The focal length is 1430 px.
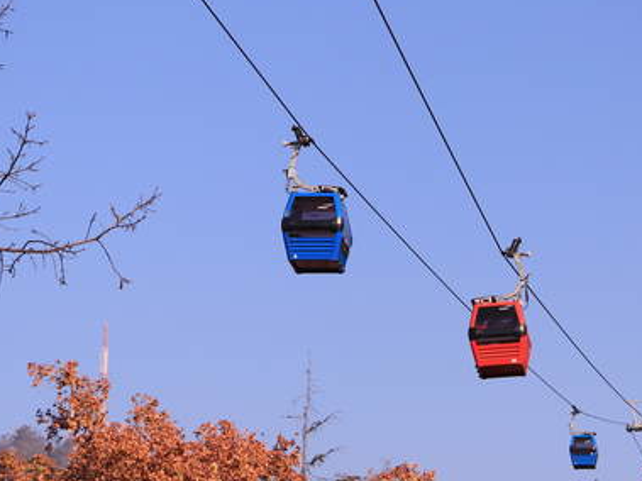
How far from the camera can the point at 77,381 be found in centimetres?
2888

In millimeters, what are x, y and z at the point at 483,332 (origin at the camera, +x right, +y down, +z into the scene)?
(3156, 1793, 27661)

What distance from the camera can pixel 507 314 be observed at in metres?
27.8

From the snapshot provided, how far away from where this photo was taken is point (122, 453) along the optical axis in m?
27.5

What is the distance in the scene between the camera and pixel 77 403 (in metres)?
28.7

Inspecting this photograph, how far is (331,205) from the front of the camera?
927 inches

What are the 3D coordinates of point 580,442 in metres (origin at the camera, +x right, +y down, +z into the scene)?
(9.44, 7.39, 51.47)

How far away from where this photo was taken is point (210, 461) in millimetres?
28152

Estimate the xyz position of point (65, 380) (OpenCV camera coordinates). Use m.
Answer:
(-5.05, 2.79, 28.94)

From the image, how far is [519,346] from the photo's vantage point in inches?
1078

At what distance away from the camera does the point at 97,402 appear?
94.4ft

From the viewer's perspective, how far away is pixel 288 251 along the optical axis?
76.3 ft
